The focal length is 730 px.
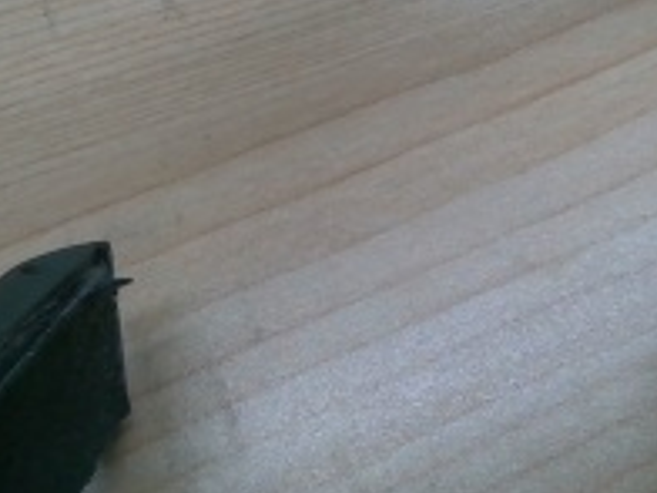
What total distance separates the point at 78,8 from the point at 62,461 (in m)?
0.090

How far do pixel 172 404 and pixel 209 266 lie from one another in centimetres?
2.1

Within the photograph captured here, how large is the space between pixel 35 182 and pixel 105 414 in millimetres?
45

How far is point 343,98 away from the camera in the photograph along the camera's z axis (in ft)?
0.408

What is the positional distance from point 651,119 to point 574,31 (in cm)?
2.2

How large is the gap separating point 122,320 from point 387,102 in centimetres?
5.6

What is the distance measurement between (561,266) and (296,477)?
5.0cm

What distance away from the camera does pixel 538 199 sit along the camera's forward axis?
0.376ft

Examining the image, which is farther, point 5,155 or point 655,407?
point 5,155

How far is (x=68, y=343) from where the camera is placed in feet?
0.253

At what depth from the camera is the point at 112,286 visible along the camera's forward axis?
0.287ft

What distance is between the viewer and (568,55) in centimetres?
12.6

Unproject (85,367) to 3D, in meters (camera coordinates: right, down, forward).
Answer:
(-0.027, 0.013, 0.081)

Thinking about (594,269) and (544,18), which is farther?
(544,18)

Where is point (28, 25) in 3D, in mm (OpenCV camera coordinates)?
(-55, -41, 134)

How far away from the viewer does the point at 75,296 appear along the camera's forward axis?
7.9 centimetres

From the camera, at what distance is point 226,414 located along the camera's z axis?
10.3 cm

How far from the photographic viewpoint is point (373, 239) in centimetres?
11.3

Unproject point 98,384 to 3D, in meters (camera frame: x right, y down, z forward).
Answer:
(-0.026, 0.016, 0.084)

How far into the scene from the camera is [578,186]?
11.6 centimetres
